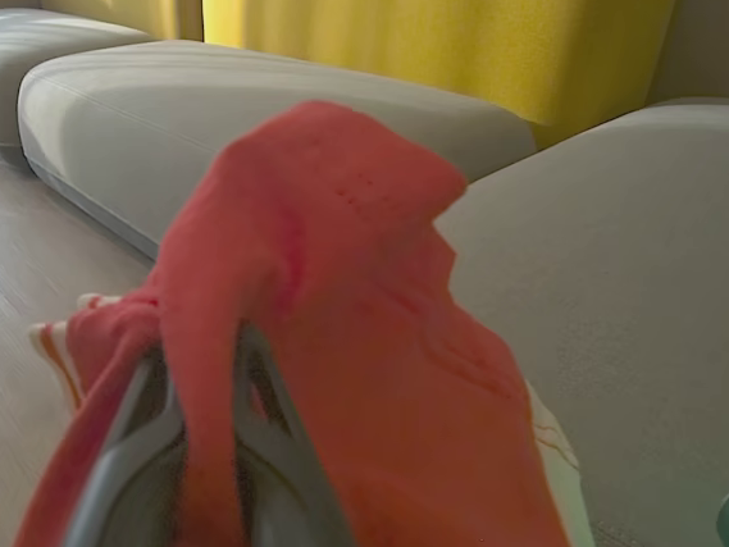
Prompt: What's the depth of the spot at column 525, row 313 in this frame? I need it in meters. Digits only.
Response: 0.554

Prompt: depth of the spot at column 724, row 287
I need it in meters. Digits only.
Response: 0.598

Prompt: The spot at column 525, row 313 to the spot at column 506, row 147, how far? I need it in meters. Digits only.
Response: 0.619

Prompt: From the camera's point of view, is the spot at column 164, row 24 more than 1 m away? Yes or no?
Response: yes

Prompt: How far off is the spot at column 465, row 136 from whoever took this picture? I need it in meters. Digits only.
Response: 1.058

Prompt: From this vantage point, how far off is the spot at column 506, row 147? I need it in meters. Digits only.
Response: 1.115

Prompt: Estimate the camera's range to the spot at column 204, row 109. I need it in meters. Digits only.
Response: 1.067

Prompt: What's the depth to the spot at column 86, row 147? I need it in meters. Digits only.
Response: 1.227

